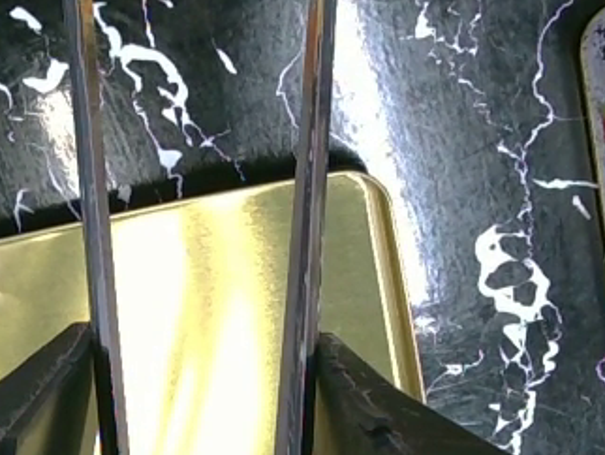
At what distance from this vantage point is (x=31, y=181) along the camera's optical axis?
257mm

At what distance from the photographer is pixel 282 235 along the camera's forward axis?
0.27 meters

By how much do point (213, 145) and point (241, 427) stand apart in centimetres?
11.7

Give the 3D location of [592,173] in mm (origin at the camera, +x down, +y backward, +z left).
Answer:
(-19, -279, -104)

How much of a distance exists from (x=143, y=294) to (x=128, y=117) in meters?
0.07

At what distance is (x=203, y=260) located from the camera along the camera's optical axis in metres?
0.27

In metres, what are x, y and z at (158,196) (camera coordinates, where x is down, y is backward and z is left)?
(-0.011, -0.264, 0.053)

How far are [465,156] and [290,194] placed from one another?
0.06 m

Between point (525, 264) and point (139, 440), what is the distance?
6.59 inches

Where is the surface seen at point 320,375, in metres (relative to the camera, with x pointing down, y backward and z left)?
(0.026, -0.132, -0.003)

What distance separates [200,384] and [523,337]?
12.8cm

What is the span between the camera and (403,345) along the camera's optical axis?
0.29 meters

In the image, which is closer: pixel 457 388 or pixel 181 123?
pixel 181 123

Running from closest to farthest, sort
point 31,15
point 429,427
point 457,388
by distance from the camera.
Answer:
point 429,427, point 31,15, point 457,388

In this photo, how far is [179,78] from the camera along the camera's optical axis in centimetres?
25.1

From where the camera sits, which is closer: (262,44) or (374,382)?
(374,382)

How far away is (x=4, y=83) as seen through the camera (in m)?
0.24

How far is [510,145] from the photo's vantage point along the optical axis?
272mm

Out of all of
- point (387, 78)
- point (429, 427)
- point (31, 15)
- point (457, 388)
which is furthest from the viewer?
point (457, 388)

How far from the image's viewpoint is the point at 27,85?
246 millimetres

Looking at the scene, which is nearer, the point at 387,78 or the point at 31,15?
the point at 31,15

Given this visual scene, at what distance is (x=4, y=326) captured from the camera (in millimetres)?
273

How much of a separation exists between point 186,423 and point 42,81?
14.5 centimetres
